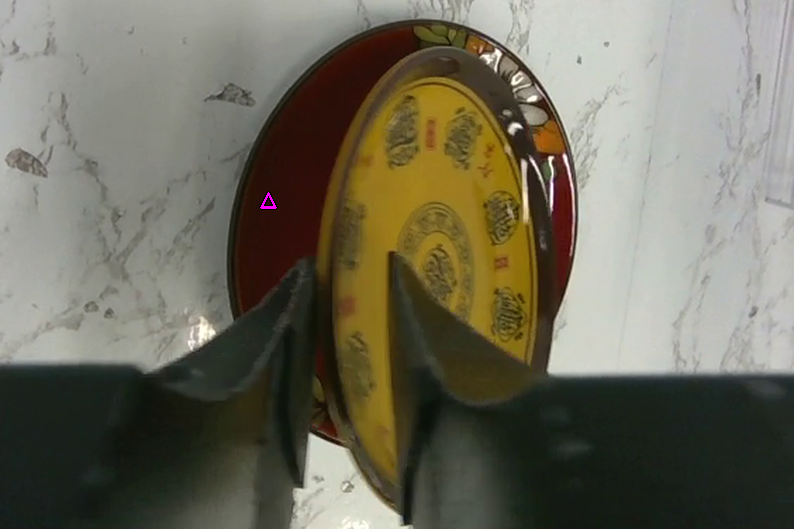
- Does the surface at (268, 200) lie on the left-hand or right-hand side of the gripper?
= left
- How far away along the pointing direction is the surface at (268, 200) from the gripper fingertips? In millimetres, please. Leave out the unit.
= 25
